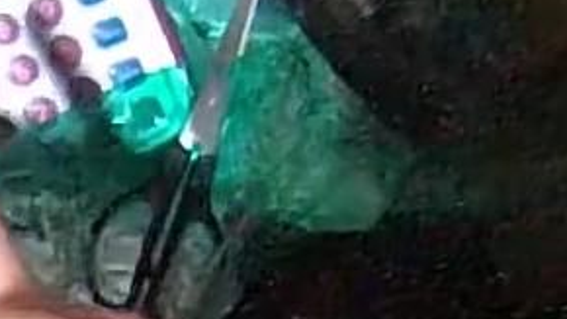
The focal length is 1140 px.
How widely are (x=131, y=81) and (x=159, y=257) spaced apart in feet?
0.24

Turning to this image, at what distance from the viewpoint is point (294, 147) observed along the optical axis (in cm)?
48.1

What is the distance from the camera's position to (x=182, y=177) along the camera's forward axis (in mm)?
458

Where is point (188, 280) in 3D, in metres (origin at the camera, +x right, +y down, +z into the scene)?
(-0.038, 0.048, 0.451)

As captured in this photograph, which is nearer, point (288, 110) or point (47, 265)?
point (47, 265)

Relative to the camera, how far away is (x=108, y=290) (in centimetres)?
43.9

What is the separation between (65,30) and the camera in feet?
1.49

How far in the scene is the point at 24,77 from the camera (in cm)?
45.5

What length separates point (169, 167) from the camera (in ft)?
1.50

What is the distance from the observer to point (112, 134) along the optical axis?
0.46m

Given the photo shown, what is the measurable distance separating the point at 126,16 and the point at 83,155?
5.9cm

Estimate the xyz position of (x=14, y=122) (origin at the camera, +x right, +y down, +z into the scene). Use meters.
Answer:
(-0.108, -0.015, 0.457)

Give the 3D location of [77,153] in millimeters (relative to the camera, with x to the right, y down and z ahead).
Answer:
(-83, -2, 456)

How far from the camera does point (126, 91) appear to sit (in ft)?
1.52

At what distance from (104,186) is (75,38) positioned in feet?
0.20

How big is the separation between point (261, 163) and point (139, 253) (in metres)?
0.06

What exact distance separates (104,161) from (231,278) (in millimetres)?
69

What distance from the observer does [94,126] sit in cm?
46.1

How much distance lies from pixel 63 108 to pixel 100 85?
0.02m
